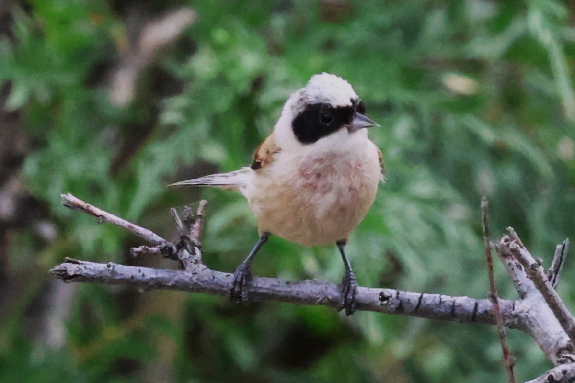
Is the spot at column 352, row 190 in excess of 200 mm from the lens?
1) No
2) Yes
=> 2)
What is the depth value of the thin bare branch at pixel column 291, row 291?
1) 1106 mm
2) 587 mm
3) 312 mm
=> 3)
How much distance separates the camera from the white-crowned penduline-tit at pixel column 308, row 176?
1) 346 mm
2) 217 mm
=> 1)
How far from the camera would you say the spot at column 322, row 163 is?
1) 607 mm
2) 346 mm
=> 2)
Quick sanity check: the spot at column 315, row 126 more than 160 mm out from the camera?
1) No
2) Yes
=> 2)
